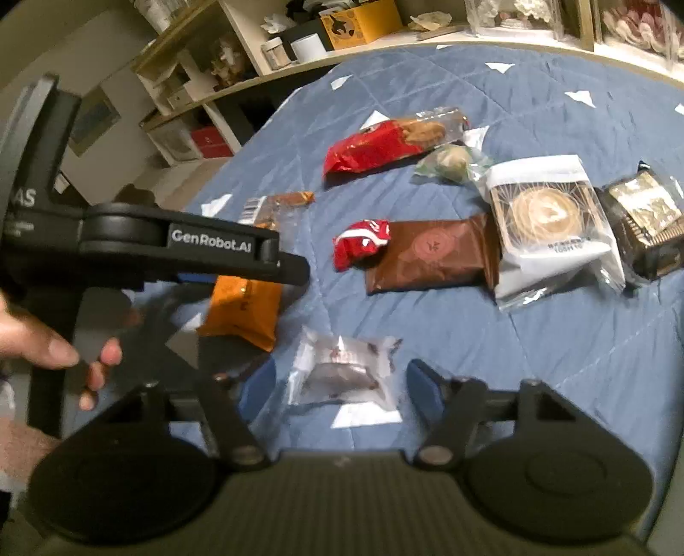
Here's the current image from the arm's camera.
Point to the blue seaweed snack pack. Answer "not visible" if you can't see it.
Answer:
not visible
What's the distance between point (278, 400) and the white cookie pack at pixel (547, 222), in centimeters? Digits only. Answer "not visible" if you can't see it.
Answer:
19.0
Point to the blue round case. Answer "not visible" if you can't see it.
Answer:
not visible
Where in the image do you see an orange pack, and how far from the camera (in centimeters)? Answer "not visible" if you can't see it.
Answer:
(243, 308), 19.1 centimeters
